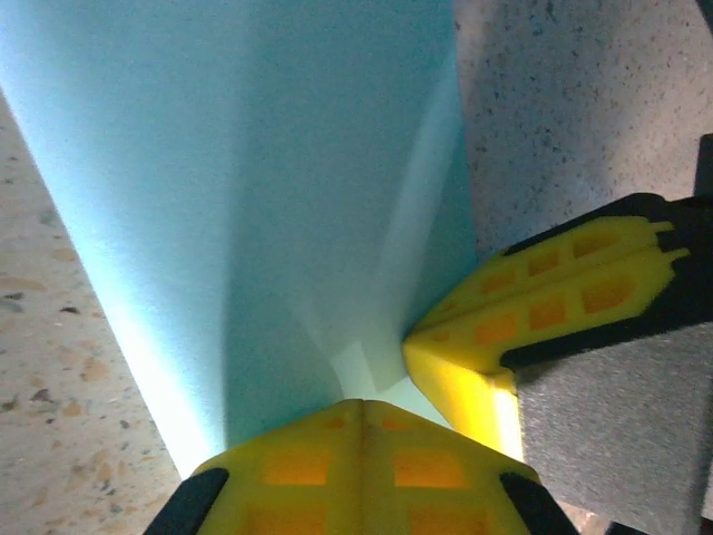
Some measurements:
Prompt: please estimate depth for the paper @ <256, 190>
Response: That's 3.1 inches.

Prompt: For this image, determine the depth of the spot at <474, 109>.
Response: Somewhere near 4.5 inches.

Prompt: Could you estimate how far the spot at <300, 96> is from the camera?
Response: Its depth is about 3.2 inches.

